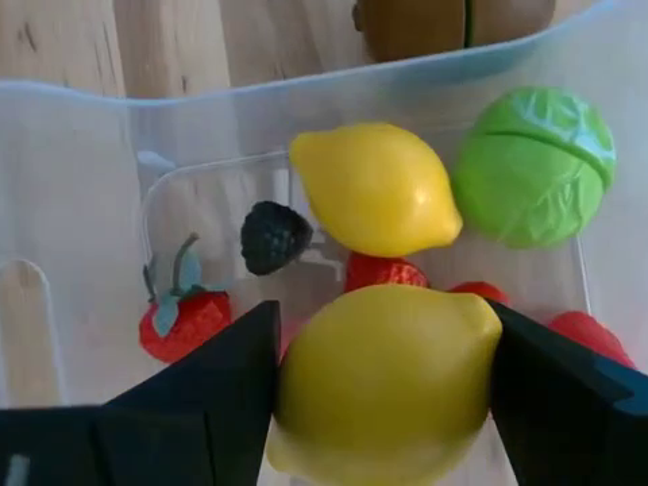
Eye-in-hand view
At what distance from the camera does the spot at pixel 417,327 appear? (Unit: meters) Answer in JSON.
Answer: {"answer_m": 0.085}
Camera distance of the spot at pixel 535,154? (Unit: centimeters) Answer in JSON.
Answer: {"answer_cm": 13.0}
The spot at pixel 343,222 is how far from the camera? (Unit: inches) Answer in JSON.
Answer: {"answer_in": 5.6}
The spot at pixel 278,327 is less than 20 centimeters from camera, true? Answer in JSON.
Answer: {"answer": true}
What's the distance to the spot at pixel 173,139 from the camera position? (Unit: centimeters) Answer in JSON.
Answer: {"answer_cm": 18.0}
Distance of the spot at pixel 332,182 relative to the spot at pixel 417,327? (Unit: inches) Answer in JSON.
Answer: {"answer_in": 2.7}
